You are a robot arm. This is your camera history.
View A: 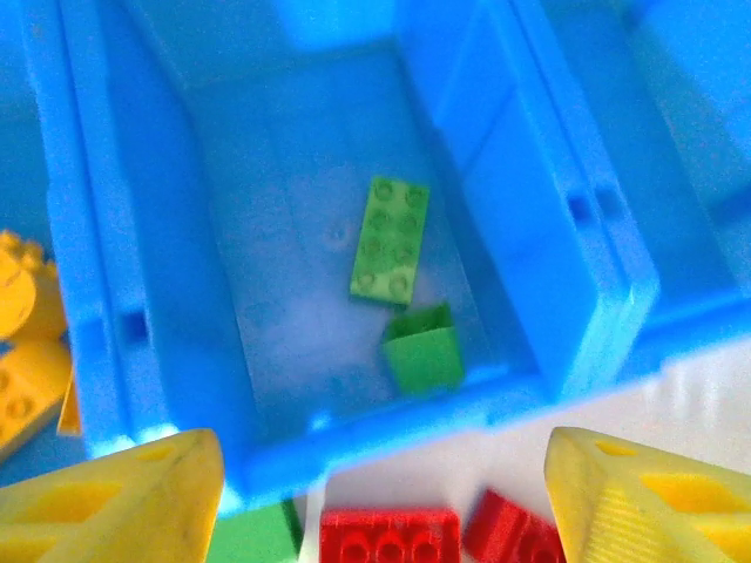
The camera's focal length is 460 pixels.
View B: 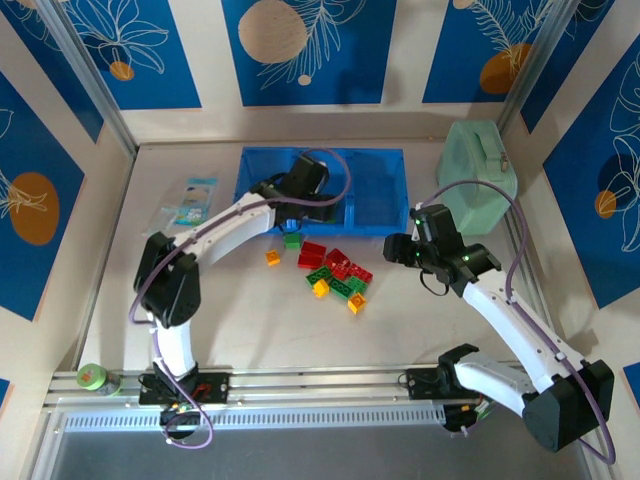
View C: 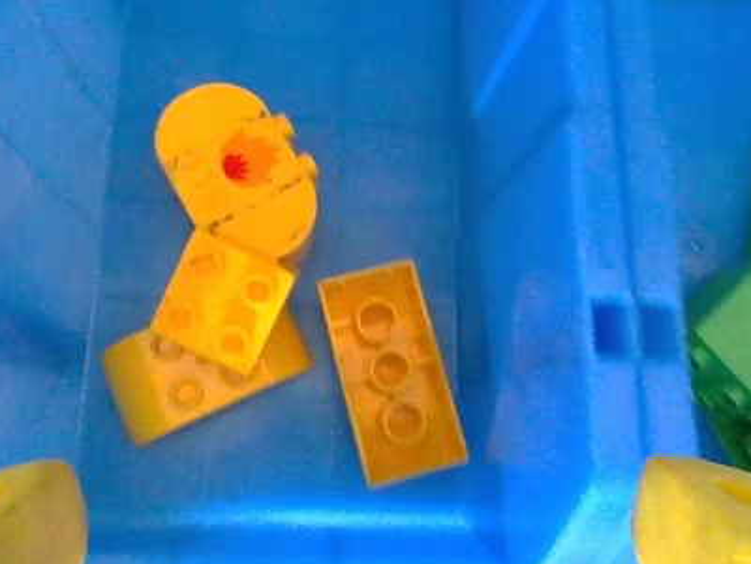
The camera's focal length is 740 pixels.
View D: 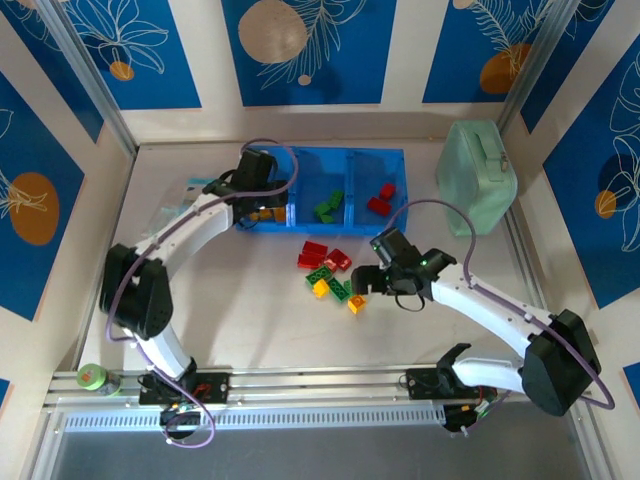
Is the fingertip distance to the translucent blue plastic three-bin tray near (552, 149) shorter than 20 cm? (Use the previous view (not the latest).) yes
